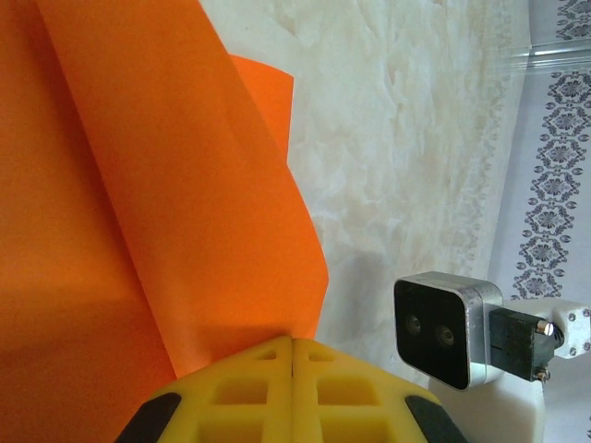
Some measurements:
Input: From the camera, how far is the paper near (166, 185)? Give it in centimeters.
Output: 7.5
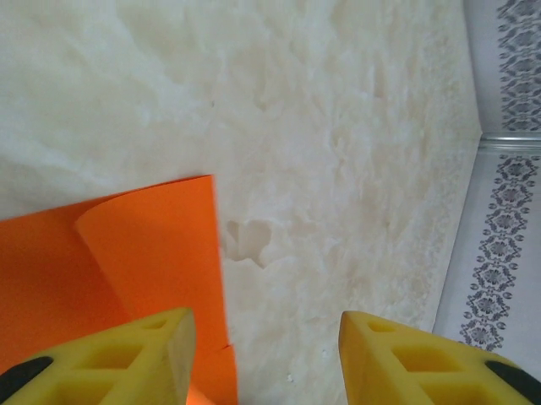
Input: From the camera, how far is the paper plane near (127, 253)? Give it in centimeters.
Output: 13.6
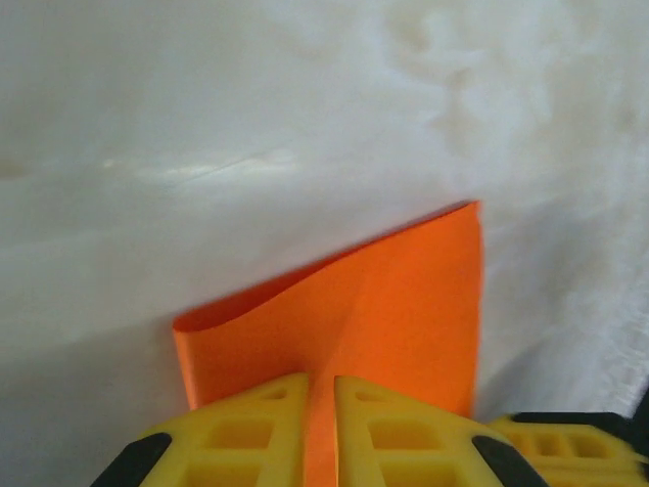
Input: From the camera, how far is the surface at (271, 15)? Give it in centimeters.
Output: 7.2
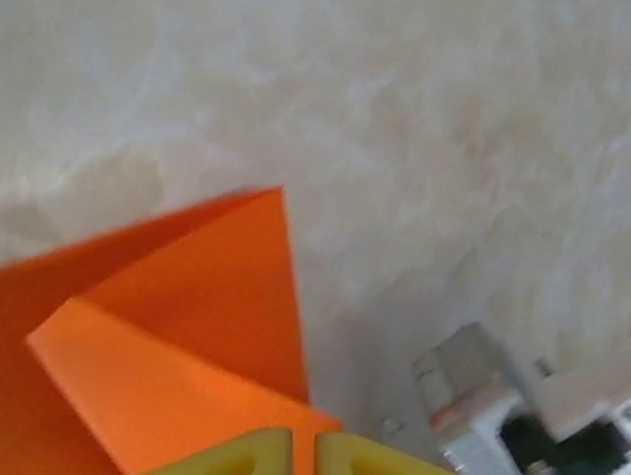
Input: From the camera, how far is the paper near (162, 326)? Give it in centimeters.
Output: 16.9
